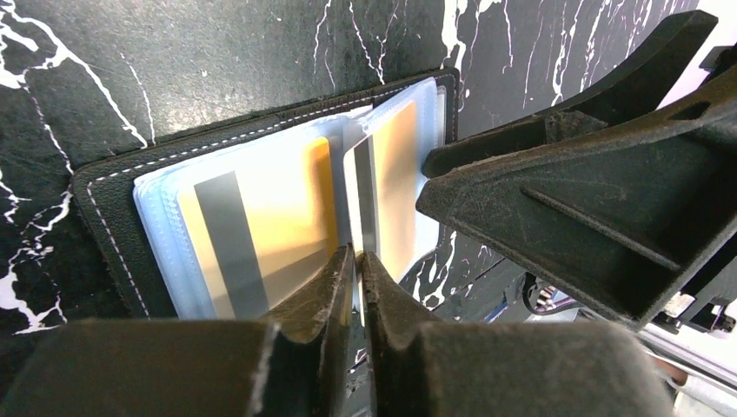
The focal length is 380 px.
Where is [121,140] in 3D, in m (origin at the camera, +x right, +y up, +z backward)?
(-0.062, 0.018, -0.095)

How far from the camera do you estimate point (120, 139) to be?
3.74 inches

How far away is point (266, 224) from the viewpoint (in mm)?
126

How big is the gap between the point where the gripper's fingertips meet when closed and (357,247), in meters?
0.004

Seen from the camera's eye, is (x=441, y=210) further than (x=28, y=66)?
Yes

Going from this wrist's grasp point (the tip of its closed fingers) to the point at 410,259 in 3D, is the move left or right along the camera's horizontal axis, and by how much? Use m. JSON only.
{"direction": "right", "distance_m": 0.028}

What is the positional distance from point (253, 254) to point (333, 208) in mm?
37

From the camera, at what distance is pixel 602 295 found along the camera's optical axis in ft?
0.402

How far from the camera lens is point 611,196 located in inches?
4.63

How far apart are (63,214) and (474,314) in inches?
11.89

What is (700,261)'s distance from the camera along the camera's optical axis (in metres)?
0.105

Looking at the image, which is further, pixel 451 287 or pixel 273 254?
pixel 451 287

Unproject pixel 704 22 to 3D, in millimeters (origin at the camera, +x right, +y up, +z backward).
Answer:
(129, 72, -141)

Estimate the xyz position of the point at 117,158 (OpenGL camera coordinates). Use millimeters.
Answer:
(-61, 13, -93)

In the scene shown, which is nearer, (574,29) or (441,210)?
(441,210)

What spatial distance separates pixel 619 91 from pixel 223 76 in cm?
15.4

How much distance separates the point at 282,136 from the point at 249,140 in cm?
1.0

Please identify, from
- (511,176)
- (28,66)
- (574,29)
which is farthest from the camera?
(574,29)

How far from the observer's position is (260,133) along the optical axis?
11.7 centimetres

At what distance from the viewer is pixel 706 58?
0.148m

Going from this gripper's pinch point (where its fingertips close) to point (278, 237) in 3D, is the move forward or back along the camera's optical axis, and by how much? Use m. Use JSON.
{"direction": "back", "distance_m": 0.018}

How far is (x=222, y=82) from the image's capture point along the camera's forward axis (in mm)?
107

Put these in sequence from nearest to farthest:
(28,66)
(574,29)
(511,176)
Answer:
(28,66), (511,176), (574,29)

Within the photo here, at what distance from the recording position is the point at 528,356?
0.032 metres

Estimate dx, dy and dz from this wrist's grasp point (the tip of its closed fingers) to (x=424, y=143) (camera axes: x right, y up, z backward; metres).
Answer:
(0.032, 0.050, -0.026)

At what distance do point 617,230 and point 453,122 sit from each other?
9.6cm

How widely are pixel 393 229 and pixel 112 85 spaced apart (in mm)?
121
